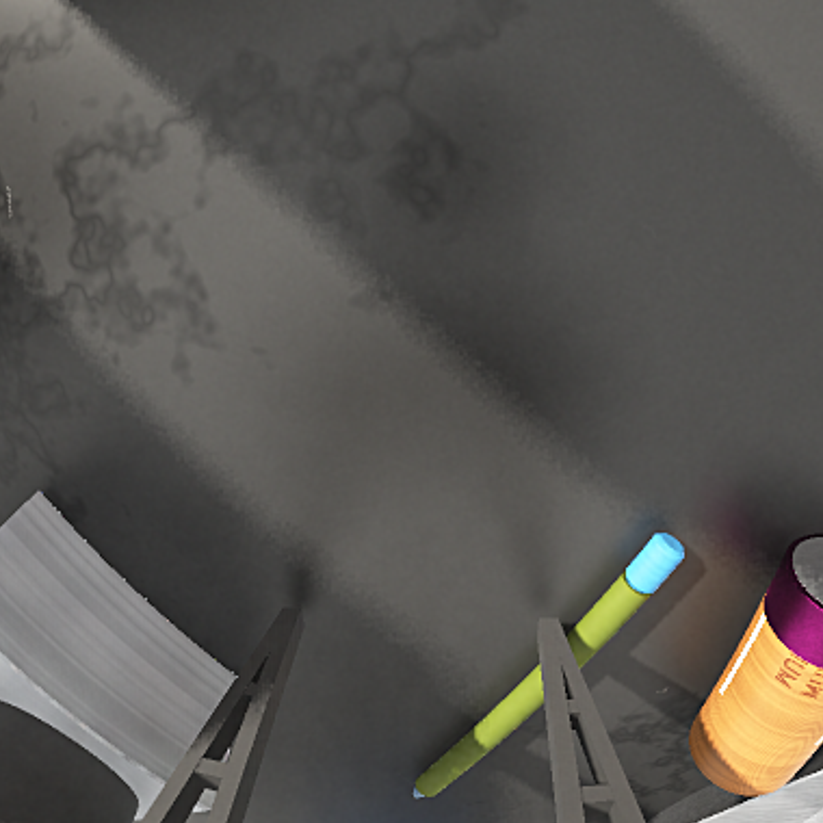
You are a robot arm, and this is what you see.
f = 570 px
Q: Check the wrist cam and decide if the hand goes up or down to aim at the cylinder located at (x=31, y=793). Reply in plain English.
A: To be aimed dead at the cylinder located at (x=31, y=793), I should move in my camera view down.
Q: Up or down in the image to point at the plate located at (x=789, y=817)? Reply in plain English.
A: For pointing at the plate located at (x=789, y=817), the required shift in the wrist image is down.
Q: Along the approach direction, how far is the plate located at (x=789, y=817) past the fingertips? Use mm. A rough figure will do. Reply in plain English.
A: The approach-axis offset between the TCP and the plate located at (x=789, y=817) is 6 mm.
